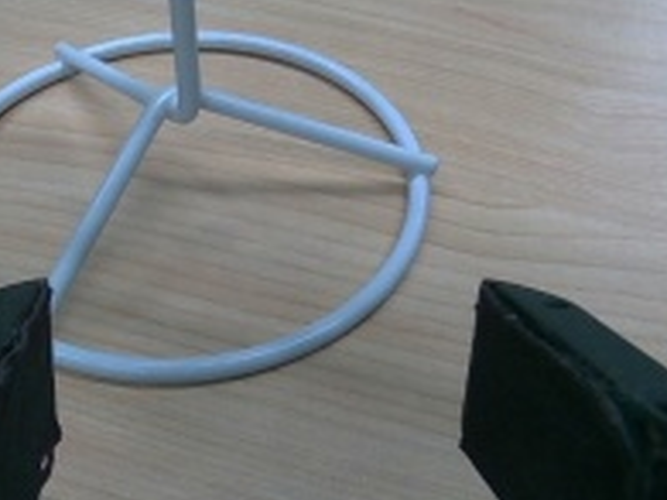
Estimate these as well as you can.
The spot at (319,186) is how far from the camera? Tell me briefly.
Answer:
The spot at (319,186) sits about 20.9 cm away.
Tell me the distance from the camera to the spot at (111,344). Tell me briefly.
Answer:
That's 16.6 cm.
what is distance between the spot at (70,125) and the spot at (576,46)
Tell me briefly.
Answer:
Just about 16.7 cm.
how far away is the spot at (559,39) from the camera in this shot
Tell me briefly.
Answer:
Its depth is about 26.7 cm.
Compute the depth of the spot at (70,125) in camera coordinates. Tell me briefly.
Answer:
Around 21.8 cm.
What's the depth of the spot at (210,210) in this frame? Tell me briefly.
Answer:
About 19.8 cm.
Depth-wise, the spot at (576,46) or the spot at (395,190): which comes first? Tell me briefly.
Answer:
That's the spot at (395,190).
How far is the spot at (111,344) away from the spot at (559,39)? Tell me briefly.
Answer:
About 18.5 cm, straight-line.
